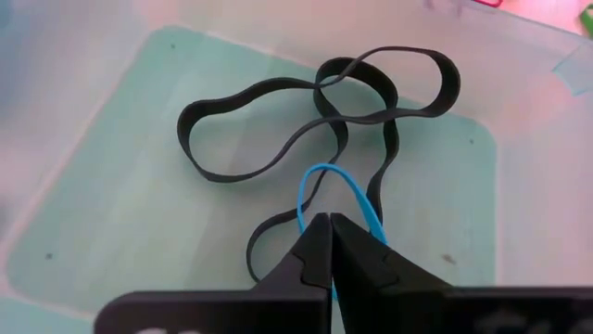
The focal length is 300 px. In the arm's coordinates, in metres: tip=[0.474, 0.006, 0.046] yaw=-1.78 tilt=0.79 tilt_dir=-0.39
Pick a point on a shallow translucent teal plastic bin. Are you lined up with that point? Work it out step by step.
Shallow translucent teal plastic bin: pixel (120, 225)
Spot straight below the gripper: (302, 245)
Offset right in the picture: about -0.087 m
Offset up in the picture: about 0.007 m
Picture right, in the arm's axes = (cos(yaw), sin(yaw)) = (cos(-1.78), sin(-1.78)) = (-0.208, -0.978)
Picture up, in the arm's axes = (-sin(yaw), cos(yaw)) = (0.978, -0.208)
Move = offset right * picture right + offset up * picture up = -0.087 * (-0.208, -0.978) + 0.007 * (0.978, -0.208) = (0.025, 0.084) m
Goal = tip + move = (0.474, 0.006) + (0.025, 0.084) = (0.499, 0.090) m
Length of the move = sqrt(0.025^2 + 0.084^2) = 0.088 m
Lined up (within 0.02 m)? 0.088 >= 0.02, so no
